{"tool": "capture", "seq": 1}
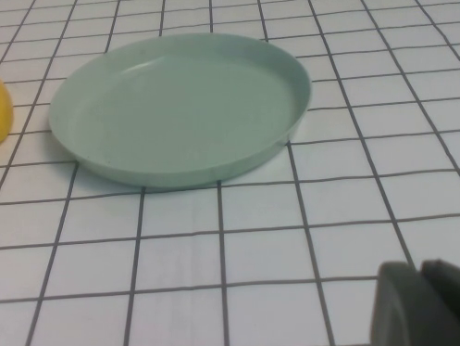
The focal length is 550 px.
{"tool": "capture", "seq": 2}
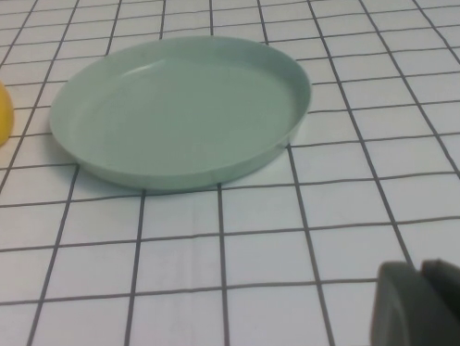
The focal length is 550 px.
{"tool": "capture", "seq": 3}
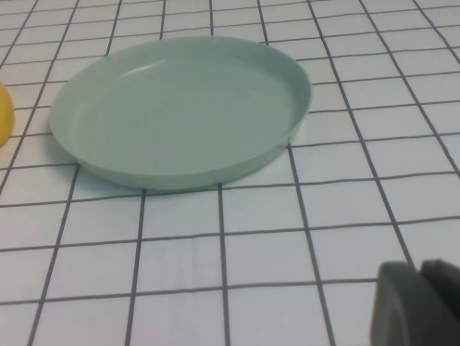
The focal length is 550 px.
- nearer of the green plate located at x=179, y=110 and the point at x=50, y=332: point at x=50, y=332
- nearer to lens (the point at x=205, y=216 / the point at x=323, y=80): point at x=205, y=216
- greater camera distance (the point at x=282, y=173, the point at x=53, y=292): point at x=282, y=173
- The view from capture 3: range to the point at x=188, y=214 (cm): 33.0
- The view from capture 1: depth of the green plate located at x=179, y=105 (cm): 41.8
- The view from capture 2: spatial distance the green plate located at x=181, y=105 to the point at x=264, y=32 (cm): 16.4
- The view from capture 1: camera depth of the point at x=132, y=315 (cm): 27.0
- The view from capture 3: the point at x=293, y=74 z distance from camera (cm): 43.4
